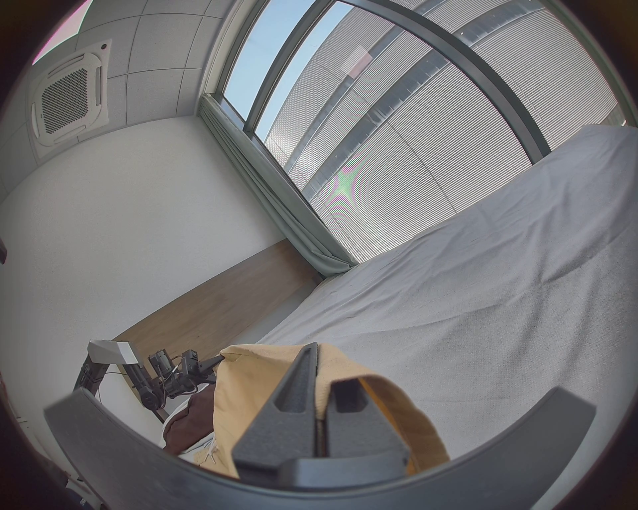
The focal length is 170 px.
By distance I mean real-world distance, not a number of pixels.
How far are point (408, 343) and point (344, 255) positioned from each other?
98.2 centimetres

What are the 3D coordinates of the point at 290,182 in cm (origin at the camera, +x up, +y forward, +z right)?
(60.6, 135.2, -22.8)

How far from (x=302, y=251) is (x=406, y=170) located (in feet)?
2.897

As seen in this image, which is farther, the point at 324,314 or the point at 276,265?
the point at 276,265

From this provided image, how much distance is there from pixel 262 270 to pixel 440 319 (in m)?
1.127

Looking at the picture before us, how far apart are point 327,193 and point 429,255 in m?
0.867

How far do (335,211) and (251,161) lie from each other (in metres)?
0.822

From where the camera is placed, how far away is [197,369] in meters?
0.333

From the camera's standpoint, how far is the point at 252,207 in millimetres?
1398

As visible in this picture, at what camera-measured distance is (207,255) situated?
3.428 ft

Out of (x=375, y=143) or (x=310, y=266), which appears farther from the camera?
(x=310, y=266)

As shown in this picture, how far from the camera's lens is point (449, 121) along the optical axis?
23.75 inches

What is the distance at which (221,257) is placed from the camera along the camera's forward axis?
109.5 cm

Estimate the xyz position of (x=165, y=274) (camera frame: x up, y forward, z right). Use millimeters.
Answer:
(-114, 843, -939)

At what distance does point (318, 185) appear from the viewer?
1225 mm

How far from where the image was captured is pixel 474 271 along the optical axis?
0.285m

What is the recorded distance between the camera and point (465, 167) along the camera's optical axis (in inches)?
25.91

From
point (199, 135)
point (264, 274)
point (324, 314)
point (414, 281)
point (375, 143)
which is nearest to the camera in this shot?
point (414, 281)

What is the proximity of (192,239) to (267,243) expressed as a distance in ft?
1.835

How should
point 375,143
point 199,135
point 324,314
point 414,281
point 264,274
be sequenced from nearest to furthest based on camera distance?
point 414,281
point 324,314
point 375,143
point 264,274
point 199,135

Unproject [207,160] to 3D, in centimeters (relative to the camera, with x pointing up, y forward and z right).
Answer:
(89.2, 132.3, -104.0)

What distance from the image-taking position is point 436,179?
30.47 inches

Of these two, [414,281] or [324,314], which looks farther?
[324,314]
